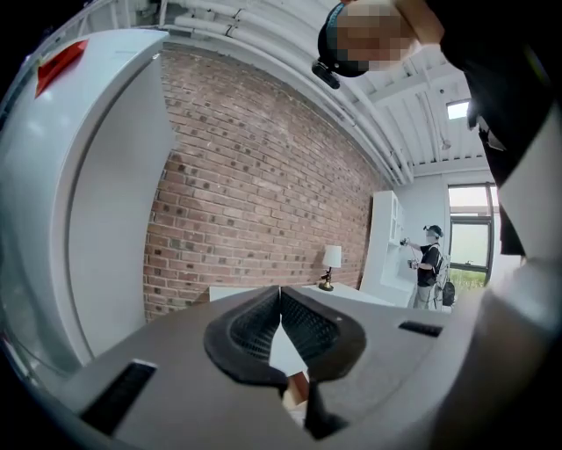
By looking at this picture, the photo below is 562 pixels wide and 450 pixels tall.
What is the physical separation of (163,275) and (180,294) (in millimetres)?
150

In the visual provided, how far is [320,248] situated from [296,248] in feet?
0.941

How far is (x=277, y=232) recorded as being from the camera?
0.934 metres

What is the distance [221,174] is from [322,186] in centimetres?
85.8

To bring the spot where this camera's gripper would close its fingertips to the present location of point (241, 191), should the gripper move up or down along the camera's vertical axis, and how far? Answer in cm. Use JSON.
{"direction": "up", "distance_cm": 25.1}

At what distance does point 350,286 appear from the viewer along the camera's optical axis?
148.7 cm

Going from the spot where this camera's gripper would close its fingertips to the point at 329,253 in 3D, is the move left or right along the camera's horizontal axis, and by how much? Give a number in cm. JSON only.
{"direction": "right", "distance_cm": 41.4}

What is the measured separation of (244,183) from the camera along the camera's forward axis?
80.2 centimetres

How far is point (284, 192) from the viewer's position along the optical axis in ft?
3.128

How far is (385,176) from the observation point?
2109 mm

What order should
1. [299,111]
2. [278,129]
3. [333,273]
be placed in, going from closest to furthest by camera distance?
[278,129], [299,111], [333,273]

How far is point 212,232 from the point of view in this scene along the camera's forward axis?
71.5 cm

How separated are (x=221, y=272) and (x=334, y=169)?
1.345 metres

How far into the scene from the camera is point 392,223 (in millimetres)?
1452

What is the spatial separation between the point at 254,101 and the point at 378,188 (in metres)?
2.198

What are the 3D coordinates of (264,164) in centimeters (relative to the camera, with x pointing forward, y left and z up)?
(86.6, 10.6, 40.1)

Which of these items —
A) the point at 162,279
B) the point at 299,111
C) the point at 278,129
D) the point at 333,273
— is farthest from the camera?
the point at 333,273

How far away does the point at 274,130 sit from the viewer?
0.892m

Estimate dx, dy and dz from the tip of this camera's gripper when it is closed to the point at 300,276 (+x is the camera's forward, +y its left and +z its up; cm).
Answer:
(94.3, -16.5, -39.7)

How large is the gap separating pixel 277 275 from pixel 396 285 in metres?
1.504

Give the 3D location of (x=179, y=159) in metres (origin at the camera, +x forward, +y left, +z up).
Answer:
(0.598, 0.567, 0.357)

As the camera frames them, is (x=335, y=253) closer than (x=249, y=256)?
No

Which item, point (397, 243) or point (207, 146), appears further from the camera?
point (397, 243)

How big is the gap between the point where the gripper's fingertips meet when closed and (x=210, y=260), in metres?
0.748

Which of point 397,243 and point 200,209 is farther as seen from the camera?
point 397,243

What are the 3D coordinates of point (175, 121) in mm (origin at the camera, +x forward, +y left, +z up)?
(551, 632, 610)

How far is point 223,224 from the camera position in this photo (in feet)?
2.445
